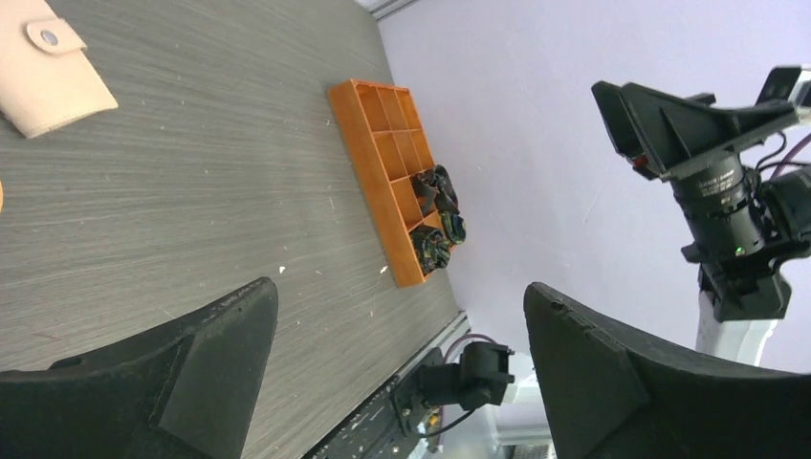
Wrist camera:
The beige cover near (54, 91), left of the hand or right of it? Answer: Left
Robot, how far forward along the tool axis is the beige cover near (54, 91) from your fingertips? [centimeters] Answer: About 17cm
